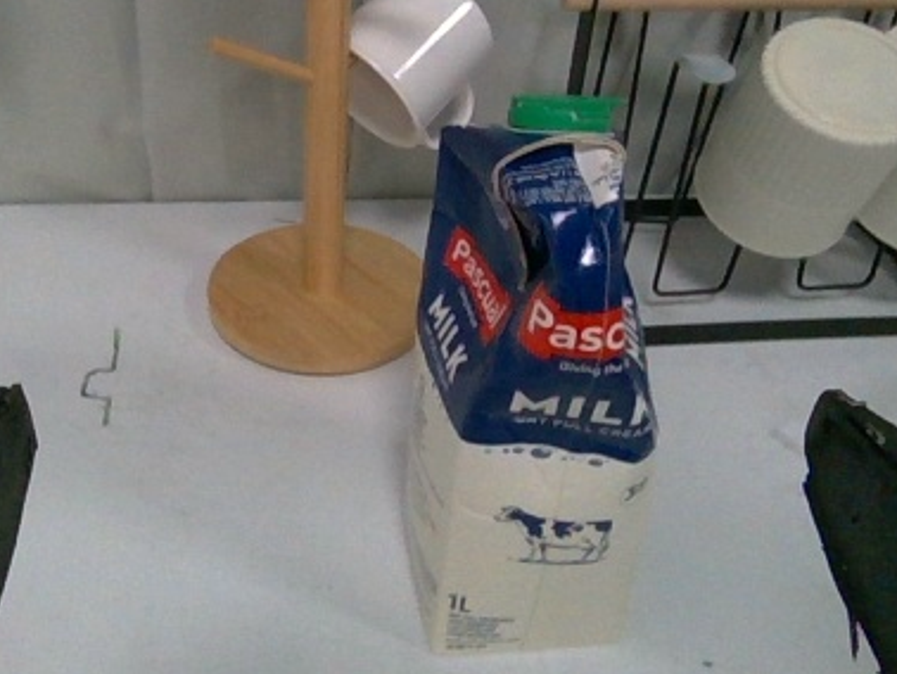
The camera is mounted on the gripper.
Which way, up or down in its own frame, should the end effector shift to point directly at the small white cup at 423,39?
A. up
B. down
B
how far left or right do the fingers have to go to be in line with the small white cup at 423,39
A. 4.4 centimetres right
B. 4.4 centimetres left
A
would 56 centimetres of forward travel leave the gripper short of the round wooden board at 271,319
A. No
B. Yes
A
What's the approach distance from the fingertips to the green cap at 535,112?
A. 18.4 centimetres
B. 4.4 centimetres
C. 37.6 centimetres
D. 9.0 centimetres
A
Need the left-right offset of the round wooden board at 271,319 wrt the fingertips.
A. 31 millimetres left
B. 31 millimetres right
A
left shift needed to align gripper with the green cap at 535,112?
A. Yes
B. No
B
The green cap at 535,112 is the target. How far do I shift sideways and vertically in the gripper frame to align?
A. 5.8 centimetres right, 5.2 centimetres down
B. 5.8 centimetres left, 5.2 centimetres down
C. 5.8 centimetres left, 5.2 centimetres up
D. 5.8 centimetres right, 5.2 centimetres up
A
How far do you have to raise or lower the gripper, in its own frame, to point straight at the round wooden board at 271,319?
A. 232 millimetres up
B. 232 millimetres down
B
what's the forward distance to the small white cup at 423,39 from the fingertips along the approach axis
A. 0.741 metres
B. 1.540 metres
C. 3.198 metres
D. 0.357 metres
D
